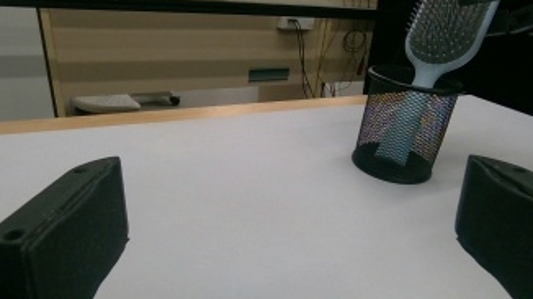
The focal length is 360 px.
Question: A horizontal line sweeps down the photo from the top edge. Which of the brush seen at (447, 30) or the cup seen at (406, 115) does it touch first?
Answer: the brush

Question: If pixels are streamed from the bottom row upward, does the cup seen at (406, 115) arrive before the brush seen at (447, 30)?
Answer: yes

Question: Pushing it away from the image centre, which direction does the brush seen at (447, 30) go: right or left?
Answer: right

